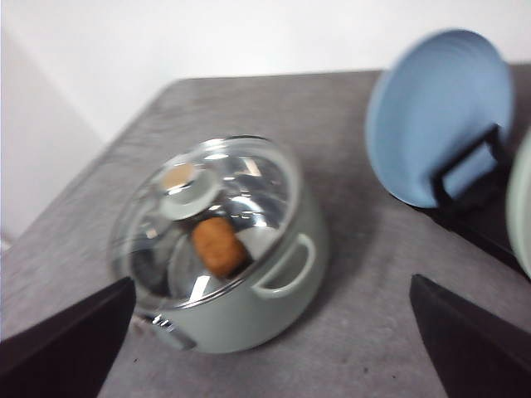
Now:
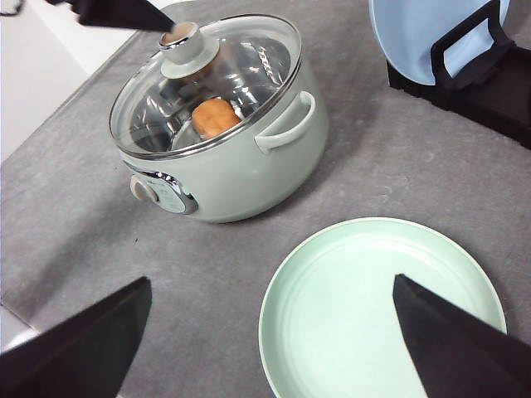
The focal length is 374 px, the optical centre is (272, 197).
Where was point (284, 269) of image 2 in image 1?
out of view
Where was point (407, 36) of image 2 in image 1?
[405, 159]
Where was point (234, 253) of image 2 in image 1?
[234, 387]
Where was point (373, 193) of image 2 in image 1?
[377, 325]
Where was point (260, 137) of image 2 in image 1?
[259, 288]
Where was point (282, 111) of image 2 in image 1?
[280, 257]
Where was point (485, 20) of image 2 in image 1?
[484, 142]
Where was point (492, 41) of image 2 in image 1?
[492, 159]
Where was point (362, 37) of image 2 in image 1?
[361, 135]
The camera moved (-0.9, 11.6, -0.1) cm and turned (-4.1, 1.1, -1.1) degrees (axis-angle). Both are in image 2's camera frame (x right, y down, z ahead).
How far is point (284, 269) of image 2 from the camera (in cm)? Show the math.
In image 1: out of view, so can't triangulate
Estimated depth ≈ 37.0 cm
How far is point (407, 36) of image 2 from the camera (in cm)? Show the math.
In image 1: (405, 159)
Lens distortion: small
Without the rotation = (405, 159) rotated by (4.1, -1.1, 1.1) degrees = (399, 135)
Disparity in y = 135 − 36 = 99 px
Pixels from centre = 135 − 197 = -62 px
Depth = (focal length × move down − pixels from centre × move ahead) / disparity = (374 × 11.6 − (-62) × (-0.1)) / 99 = (4338.4 − 6.2) / 99 = 4332.2 / 99 = 43.8 cm
